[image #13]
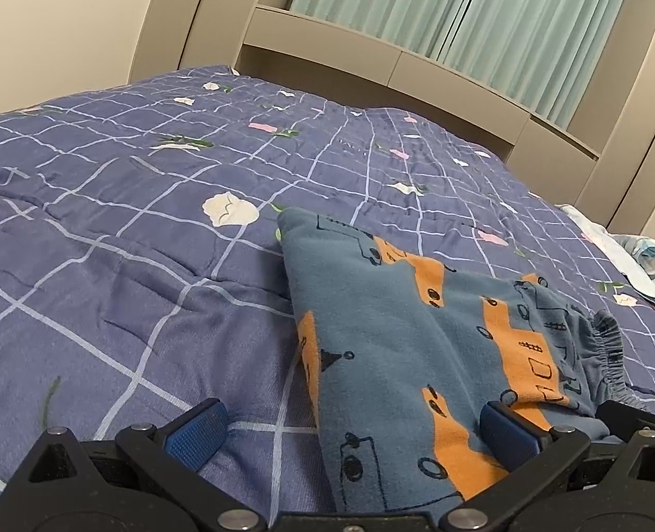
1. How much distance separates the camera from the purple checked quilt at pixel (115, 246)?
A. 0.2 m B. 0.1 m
A
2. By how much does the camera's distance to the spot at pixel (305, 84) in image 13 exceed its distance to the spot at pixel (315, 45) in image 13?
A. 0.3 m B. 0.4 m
A
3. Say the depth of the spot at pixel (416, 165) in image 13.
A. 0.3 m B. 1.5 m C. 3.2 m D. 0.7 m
D
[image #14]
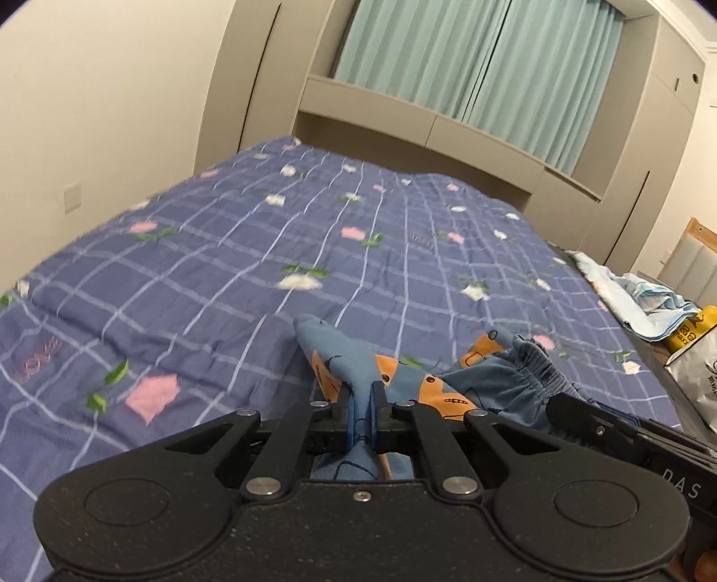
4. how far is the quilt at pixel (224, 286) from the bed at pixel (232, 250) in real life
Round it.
0.1 m.
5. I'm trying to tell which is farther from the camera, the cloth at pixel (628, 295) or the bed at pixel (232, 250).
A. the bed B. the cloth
B
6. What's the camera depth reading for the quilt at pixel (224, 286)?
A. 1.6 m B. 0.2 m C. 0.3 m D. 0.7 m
C
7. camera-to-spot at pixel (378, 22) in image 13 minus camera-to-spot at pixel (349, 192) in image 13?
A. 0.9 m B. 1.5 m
B
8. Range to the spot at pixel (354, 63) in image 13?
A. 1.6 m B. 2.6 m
A
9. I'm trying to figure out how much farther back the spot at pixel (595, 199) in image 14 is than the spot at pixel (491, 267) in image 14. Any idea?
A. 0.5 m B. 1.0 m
B
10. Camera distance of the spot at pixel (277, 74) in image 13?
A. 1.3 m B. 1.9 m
B
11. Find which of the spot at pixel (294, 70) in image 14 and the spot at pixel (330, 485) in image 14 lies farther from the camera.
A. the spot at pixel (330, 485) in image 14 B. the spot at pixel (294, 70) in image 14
B
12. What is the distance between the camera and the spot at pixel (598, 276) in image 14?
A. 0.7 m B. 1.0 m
B
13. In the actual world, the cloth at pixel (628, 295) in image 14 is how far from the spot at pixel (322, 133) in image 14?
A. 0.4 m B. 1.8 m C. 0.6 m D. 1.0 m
B
